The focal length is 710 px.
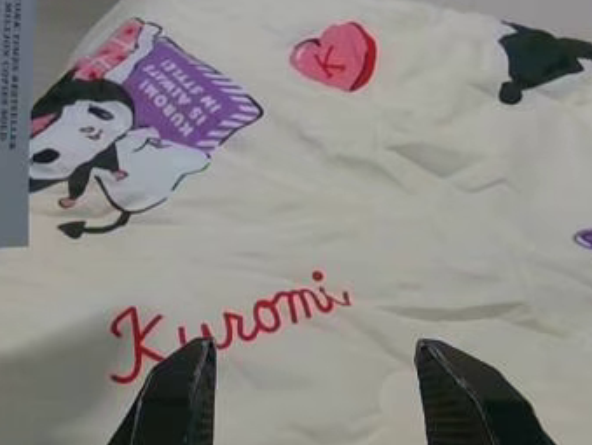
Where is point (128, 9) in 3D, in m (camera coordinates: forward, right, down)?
(0.655, -0.151, -0.191)

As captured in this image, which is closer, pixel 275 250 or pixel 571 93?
pixel 275 250

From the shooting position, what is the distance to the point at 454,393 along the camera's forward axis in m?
0.096

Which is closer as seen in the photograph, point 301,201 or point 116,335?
point 116,335

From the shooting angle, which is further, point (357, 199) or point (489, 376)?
point (357, 199)

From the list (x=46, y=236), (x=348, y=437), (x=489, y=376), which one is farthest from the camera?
(x=46, y=236)

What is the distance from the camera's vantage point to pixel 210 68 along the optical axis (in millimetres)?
556

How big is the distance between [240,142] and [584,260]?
0.774 ft

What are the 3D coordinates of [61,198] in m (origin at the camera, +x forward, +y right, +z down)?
(0.449, -0.148, -0.015)

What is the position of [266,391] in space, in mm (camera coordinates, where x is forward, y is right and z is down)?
(362, -15, 87)

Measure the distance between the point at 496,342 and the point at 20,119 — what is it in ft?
0.920

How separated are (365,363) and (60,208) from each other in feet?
0.693

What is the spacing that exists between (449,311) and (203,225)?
155 millimetres

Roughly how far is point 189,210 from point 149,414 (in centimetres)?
36.8

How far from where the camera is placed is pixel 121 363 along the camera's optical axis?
0.360 m

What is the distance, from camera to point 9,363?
353 millimetres

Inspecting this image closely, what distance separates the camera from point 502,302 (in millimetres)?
428

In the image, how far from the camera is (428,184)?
495 mm

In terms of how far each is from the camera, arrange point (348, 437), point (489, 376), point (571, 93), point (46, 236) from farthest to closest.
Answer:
1. point (571, 93)
2. point (46, 236)
3. point (348, 437)
4. point (489, 376)

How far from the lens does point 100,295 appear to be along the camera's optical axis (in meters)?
0.391

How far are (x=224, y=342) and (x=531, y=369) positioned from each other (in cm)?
16.9

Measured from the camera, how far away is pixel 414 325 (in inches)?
16.09

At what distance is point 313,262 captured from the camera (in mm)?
429
